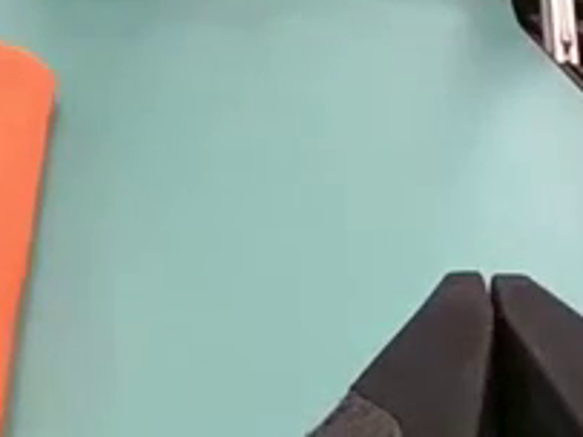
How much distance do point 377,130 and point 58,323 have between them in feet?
0.785

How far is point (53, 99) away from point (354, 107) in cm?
17.7

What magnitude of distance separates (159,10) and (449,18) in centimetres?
23.0

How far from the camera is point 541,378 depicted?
3.11 inches

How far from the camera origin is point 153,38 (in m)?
0.589

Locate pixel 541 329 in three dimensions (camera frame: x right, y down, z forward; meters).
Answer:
(0.024, 0.011, 0.088)

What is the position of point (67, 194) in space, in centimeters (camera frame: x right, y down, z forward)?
(-10.1, -1.2, 44.1)

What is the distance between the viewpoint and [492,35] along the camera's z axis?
702 millimetres

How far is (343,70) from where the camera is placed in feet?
1.972

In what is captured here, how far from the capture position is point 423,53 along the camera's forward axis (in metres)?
0.647

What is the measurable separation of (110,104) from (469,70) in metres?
0.255

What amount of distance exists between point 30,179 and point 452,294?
335 millimetres

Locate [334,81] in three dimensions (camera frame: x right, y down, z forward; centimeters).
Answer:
(2.9, -8.6, 58.2)

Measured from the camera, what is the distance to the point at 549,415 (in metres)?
0.076

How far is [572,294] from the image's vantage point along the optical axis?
0.428 metres

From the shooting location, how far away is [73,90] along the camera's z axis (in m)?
0.522

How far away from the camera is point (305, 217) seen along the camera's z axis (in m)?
0.458
